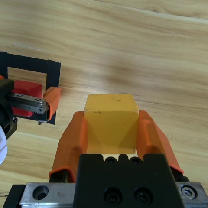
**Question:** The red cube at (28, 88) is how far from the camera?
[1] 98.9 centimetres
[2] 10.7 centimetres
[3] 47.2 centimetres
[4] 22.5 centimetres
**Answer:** 4

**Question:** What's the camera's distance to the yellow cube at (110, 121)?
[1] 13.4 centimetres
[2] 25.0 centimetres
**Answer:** 1

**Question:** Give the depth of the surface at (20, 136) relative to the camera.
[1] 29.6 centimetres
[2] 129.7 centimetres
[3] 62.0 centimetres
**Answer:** 1

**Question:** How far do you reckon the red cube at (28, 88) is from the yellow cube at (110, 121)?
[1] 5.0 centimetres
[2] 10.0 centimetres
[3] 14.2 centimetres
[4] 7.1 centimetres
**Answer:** 3

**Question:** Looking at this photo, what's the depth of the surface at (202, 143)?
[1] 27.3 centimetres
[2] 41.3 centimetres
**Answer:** 1

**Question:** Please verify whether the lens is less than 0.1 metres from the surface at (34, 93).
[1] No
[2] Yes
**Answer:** 1

